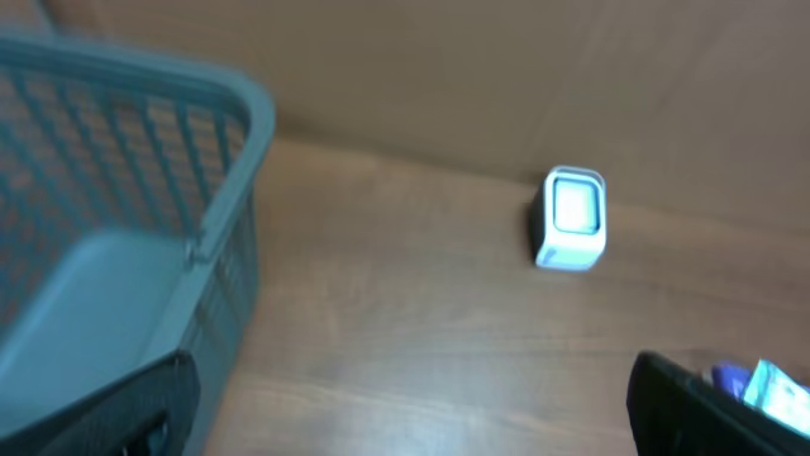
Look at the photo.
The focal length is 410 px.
> Is the basket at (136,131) positioned to the left or right of the gripper in this frame? Use a full sentence.
In the photo, the basket is found to the left of the gripper.
> How far should I advance the hand so its fingertips are level with the basket (centimeters)? A rough figure will do. Use a full sentence.
For the fingertips to be even with the basket, the arm must advance 31 centimetres.
